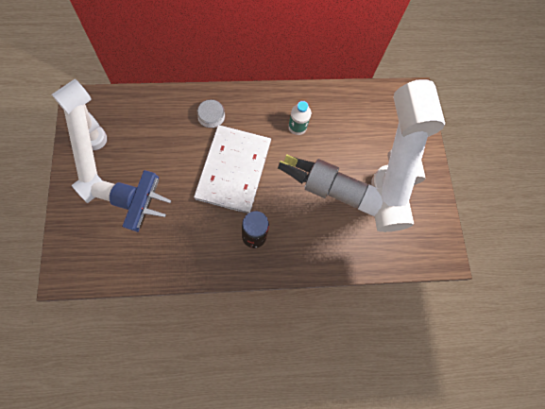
Checking: how far is the jar near (254,230) from my camera right now (m)? Roughly is fine. Answer: 1.1 m
I want to know how far the bottle near (299,118) is from the camera. Answer in m. Roughly is fine. Answer: 1.3 m
What's the spatial distance between the surface at (325,256) and the can near (211,113) (m)? Roughly is fine. Answer: 0.6 m
How far is it from the surface at (91,119) over to the book near (232,169) (m)? Roughly is fine. Answer: 0.4 m
I'm wondering how far the surface at (439,111) is from the jar near (254,230). Answer in m. Roughly is fine. Answer: 0.5 m
Distance between the bottle near (299,118) and the surface at (323,171) please
Answer in m. Roughly is fine. Answer: 0.3 m
Which is the far one, the book near (232,169) or the surface at (323,171)? Answer: The book near (232,169)
